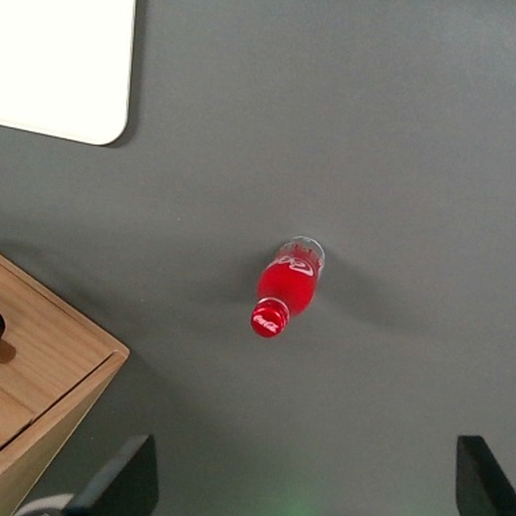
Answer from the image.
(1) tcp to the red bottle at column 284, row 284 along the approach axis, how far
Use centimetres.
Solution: About 30.0 cm, forward only.
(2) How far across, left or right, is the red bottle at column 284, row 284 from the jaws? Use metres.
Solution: Should be 0.034 m to the left.
